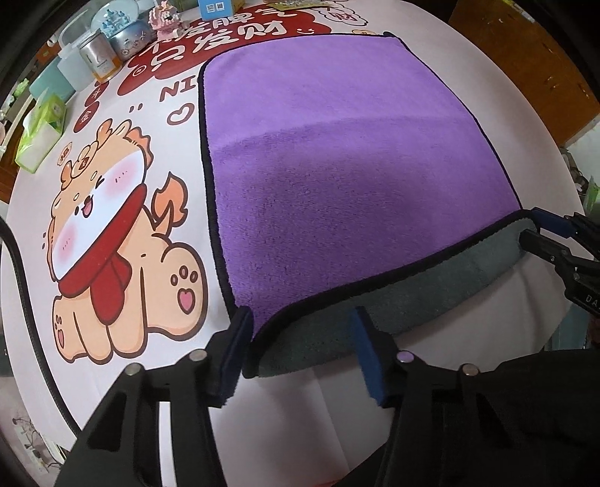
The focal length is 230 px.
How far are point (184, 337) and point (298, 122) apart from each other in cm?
18.1

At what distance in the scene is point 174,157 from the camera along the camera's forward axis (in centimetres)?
16.2

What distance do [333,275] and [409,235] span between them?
0.06m

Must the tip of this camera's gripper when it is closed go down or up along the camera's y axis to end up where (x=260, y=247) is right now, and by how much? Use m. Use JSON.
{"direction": "up", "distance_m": 0.039}

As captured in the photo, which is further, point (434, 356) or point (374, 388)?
point (434, 356)

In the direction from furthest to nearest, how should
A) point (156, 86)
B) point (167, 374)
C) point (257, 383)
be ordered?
1. point (156, 86)
2. point (257, 383)
3. point (167, 374)

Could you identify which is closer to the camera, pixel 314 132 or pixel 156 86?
pixel 314 132

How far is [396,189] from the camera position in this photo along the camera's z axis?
15.2 cm

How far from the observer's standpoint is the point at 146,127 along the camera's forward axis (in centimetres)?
17.1

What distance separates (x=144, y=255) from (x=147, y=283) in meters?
0.02

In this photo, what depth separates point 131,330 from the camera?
13.3 cm

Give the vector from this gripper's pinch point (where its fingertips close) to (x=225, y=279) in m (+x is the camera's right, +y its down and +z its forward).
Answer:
(-0.046, -0.019, 0.009)

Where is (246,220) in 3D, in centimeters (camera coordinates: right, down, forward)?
(-3.4, -2.2, 14.7)

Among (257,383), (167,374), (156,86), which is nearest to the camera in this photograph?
(167,374)

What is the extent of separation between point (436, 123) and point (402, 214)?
122 millimetres

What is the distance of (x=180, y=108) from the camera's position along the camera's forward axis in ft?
0.57

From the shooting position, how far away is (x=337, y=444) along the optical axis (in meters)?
0.12

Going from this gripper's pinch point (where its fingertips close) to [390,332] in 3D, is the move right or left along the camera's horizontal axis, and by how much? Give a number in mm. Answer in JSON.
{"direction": "right", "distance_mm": 55}

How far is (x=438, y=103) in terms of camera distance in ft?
0.58

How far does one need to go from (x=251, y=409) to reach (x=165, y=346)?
7.3 centimetres

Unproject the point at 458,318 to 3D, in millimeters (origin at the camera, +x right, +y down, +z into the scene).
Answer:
(120, 49, 138)

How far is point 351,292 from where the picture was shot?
0.409 feet

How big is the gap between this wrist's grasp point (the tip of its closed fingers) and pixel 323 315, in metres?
0.02

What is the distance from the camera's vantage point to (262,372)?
11.4cm

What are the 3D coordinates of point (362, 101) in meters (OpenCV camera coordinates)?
(0.059, -0.139, 0.171)

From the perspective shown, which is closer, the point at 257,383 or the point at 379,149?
the point at 257,383

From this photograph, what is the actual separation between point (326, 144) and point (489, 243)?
0.495ft
